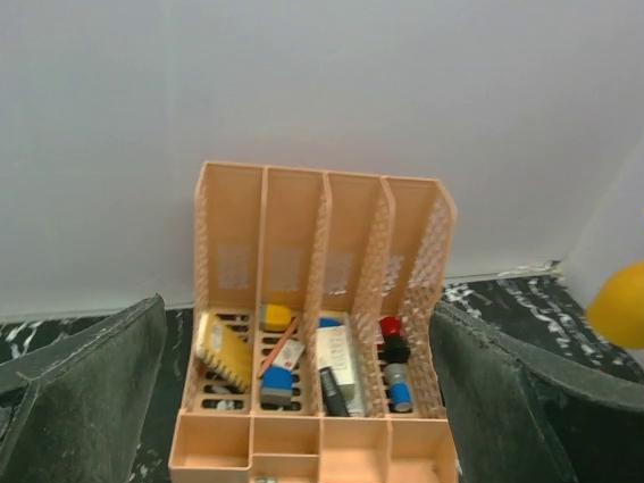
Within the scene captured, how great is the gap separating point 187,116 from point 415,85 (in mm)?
333

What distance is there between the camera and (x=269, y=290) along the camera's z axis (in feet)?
2.38

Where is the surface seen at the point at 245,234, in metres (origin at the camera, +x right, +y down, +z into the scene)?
(-0.113, -0.010, 0.656)

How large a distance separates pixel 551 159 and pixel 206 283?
2.117ft

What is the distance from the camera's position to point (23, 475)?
0.07m

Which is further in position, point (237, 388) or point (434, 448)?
point (237, 388)

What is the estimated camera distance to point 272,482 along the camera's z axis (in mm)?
508

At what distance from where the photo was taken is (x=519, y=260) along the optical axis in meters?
0.97

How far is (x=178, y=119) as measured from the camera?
1.973 feet

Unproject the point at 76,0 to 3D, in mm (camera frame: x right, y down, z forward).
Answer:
(-277, -272, 493)

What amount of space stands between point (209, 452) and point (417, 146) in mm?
544

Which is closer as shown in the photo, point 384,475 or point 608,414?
point 608,414

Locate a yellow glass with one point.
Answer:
(638,299)

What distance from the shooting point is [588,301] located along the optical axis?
3.057 ft

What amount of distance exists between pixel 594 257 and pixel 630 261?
3.17 inches

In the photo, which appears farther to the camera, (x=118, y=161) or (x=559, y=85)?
(x=559, y=85)

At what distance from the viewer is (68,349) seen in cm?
9.5

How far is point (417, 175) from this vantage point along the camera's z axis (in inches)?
30.15
